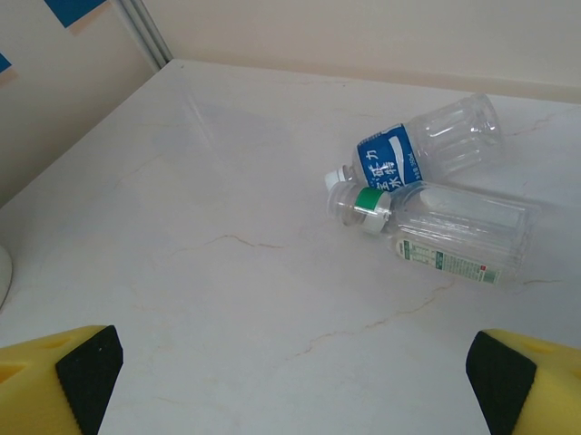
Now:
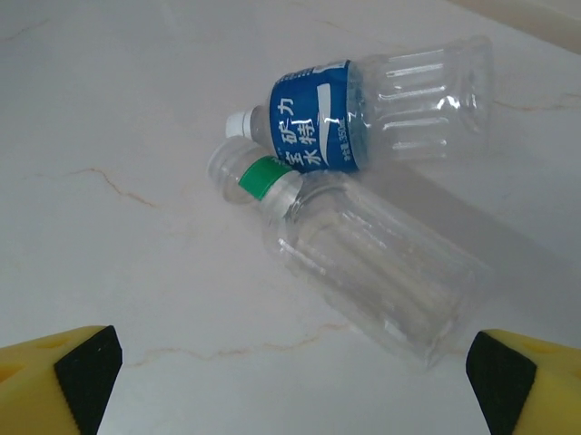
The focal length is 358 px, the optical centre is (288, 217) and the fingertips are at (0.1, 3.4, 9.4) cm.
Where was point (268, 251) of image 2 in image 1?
[378, 253]
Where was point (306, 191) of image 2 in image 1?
[404, 194]
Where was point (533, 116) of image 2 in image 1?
[521, 137]
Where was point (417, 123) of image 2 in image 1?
[457, 145]
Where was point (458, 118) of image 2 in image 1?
[480, 138]
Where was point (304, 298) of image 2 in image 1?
[416, 275]
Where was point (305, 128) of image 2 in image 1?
[387, 164]
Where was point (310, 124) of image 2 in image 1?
[391, 161]
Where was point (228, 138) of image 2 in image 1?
[332, 186]
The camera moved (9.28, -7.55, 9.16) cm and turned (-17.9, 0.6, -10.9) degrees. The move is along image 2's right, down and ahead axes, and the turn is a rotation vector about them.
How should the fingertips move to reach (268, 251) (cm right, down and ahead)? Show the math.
Match in image 1: (378, 253)
Lens distortion: small
With the camera's turn undone = (378, 253) rotated by (17.9, -0.6, 10.9) degrees = (377, 157)
Parallax in x = 377 - 268 = 109 px
Pixels from centre = 377 - 288 = 89 px
Depth = (focal length * move right - pixels from centre * move ahead) / parallax = (358 * 9.28 - 89 * 9.16) / 109 = (3322.24 - 815.24) / 109 = 2507 / 109 = 23.0 cm
Right of the camera = (x - centre x) * depth / focal length = (268 - 288) * 23.0 / 358 = -1.3 cm
Down from the camera = (y - centre y) * depth / focal length = (251 - 217) * 23.0 / 358 = 2.2 cm
From the fingertips = (right, down, depth) - fingertips = (-1.3, 2.2, 23.0) - (0.1, 3.4, 9.4) = (-1.4, -1.2, 13.6) cm
Is that point where the fingertips would close? no
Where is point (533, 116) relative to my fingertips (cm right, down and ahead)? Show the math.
Match in image 1: (521, 137)
Lens distortion: small
With the camera's turn undone = (521, 137) rotated by (17.9, -0.6, 10.9) degrees = (564, 61)
Parallax in y = 61 - 116 = -55 px
Pixels from centre = 61 - 217 = -156 px
Depth = (focal length * move down - pixels from centre * move ahead) / parallax = (358 * (-7.55) - (-156) * 9.16) / (-55) = (-2702.9 - (-1428.96)) / (-55) = -1273.94 / (-55) = 23.2 cm
Right of the camera ≈ 16.1 cm
Down from the camera ≈ -6.6 cm
From the fingertips = (right, down, depth) - fingertips = (16.1, -6.6, 23.2) - (0.1, 3.4, 9.4) = (16.0, -10.0, 13.8) cm
Is that point where the fingertips would close? no
